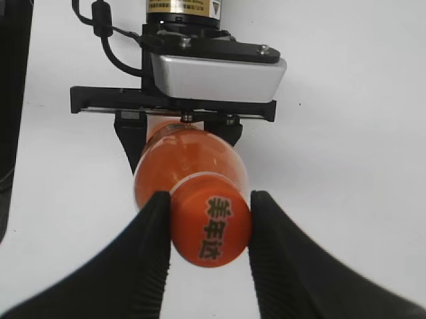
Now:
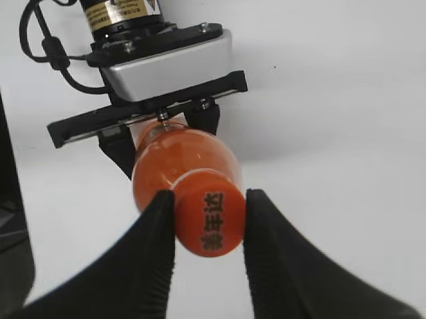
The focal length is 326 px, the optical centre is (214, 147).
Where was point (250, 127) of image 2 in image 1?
[260, 155]
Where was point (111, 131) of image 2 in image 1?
[130, 114]
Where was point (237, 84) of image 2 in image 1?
[265, 112]
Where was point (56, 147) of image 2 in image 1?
[72, 111]
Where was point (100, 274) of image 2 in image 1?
on the gripper
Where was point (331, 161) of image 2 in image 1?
[325, 214]
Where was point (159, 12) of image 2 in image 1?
[219, 17]
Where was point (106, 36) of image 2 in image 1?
[161, 22]
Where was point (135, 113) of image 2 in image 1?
[160, 106]
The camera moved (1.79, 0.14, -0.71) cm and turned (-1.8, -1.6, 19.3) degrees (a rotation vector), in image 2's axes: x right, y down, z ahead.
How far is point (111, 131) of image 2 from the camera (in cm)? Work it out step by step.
Same point in image 1: (130, 114)
Lens distortion: small
Corrected for the turn = (130, 114) rotated by (1.8, 1.6, -19.3) degrees = (131, 132)
Parallax in x = 131 − 111 = 20 px
Pixels from centre = 131 − 214 = -83 px
Depth = (focal length × move right − pixels from centre × move ahead) ÷ parallax = (326 × 1.79 − (-83) × (-0.71)) ÷ 20 = (583.54 − 58.93) ÷ 20 = 524.61 ÷ 20 = 26.2 cm
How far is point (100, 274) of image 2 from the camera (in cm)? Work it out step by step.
Same point in image 1: it moves with the camera, so can't triangulate
Estimated depth ≈ 7.0 cm
